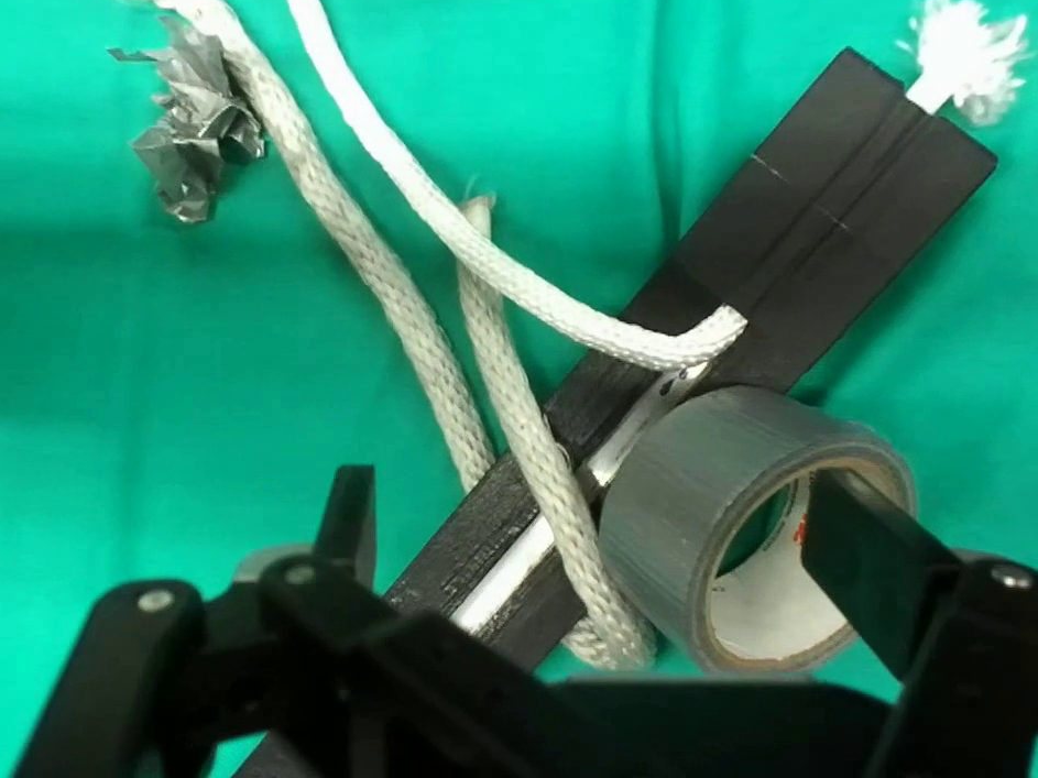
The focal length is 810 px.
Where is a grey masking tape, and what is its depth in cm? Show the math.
Pixel: (730, 457)
Opposite edges: (686, 652), (808, 406)
Span in pixels = sqrt((808 - 686)^2 + (652 - 406)^2) = 275 px
Actual span: about 9.2 cm
Depth = focal length * actual span / span in pixels = 810 * 9.2 / 275 = 27.1 cm
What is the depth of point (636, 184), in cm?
33.7
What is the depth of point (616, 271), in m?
0.340
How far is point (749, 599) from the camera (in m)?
0.305
